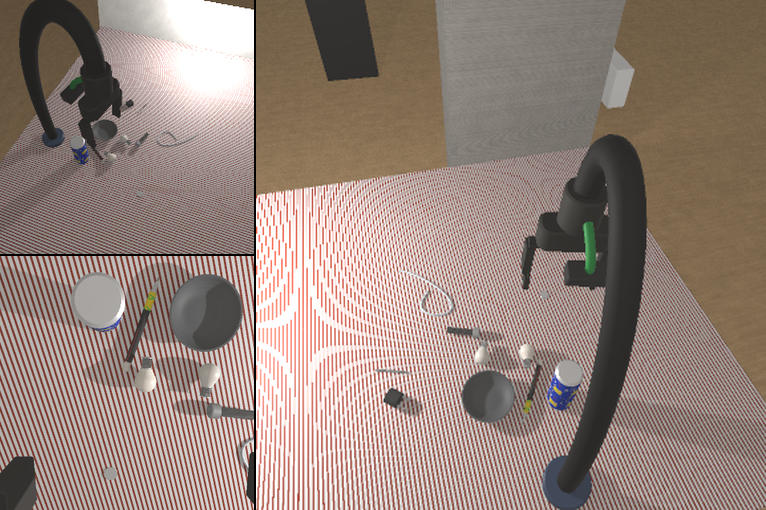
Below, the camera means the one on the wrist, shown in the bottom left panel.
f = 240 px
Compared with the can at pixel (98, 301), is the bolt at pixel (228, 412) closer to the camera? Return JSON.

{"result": false}

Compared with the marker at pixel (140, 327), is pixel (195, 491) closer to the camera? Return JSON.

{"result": false}

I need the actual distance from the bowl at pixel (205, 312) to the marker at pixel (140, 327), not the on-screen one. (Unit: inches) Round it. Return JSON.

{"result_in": 4}

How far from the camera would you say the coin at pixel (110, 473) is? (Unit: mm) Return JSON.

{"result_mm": 408}

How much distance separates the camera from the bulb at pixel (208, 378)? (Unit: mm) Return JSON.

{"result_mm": 360}

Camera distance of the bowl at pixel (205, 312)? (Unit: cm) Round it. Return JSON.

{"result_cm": 37}

